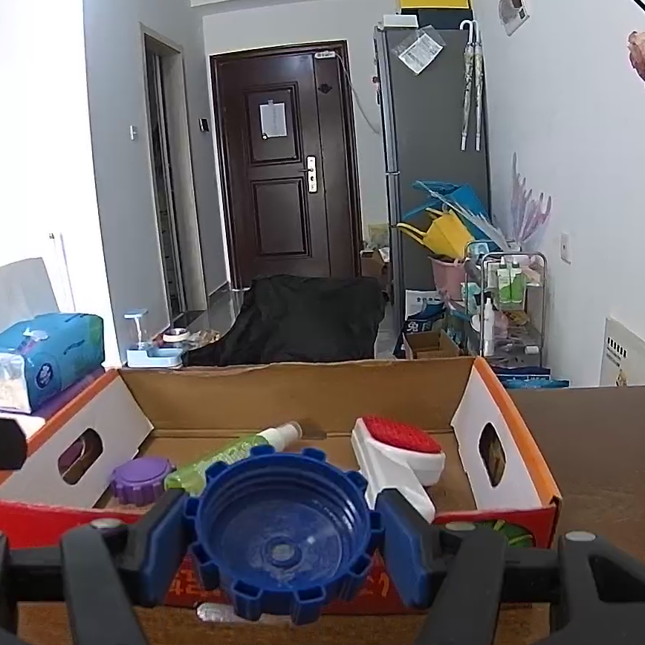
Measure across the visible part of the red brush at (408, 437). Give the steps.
Physical size ≈ 5.5 cm
Opposite edges: (364, 425), (440, 447)
Size in the image = √((440 - 364)² + (447 - 425)²) = 79 px
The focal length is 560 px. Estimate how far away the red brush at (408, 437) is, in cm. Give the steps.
Distance = focal length × physical size / size in the image = 560 × 5.5 / 79 = 39.0 cm
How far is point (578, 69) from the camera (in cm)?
129.3
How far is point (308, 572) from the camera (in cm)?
12.7
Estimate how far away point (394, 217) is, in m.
2.855
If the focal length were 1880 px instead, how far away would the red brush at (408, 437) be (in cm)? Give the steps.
Distance = focal length × physical size / size in the image = 1880 × 5.5 / 79 = 130.9 cm
